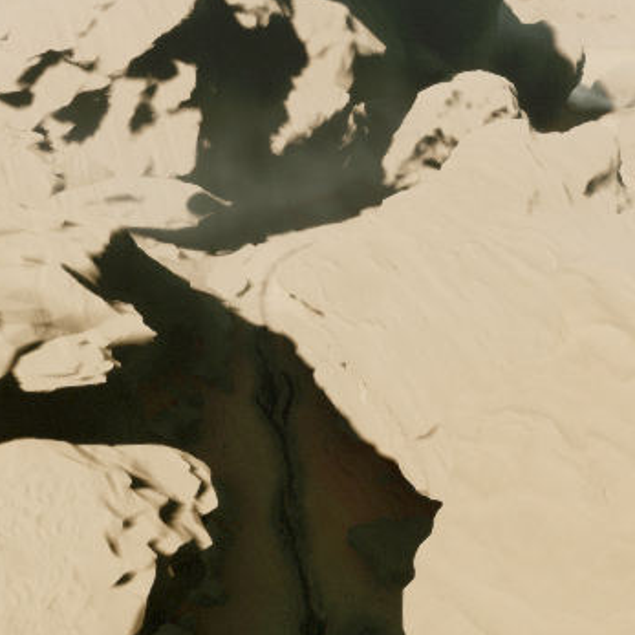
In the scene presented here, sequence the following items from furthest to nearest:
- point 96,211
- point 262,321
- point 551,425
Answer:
1. point 96,211
2. point 262,321
3. point 551,425

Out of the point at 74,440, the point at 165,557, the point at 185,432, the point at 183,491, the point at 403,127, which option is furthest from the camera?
the point at 403,127

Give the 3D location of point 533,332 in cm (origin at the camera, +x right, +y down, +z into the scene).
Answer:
(1260, 90, 3255)

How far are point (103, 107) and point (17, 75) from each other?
253 inches

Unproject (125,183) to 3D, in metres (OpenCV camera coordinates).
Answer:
(-15.41, -10.72, 52.87)

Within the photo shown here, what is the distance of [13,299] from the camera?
2171cm

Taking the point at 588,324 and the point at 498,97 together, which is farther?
the point at 498,97

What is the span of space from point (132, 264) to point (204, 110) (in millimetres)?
22212

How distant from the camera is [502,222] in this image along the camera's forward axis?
3851 cm

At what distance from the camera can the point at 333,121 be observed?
5771cm

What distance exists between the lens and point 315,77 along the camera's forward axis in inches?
2283

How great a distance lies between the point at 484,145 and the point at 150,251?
28.9 m

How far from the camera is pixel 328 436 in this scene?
38948 mm

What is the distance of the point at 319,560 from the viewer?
33514 millimetres

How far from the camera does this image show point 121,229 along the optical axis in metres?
37.6

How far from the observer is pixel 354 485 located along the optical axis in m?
36.1

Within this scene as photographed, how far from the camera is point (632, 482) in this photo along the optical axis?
10241 mm

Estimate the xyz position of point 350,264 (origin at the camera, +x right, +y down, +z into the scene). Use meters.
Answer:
(2.65, -3.65, 42.98)

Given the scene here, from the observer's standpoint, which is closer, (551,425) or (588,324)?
(551,425)

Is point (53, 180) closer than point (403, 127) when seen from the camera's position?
Yes

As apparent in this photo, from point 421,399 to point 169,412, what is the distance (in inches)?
614

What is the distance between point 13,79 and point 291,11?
79.2ft

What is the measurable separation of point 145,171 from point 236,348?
1941 cm
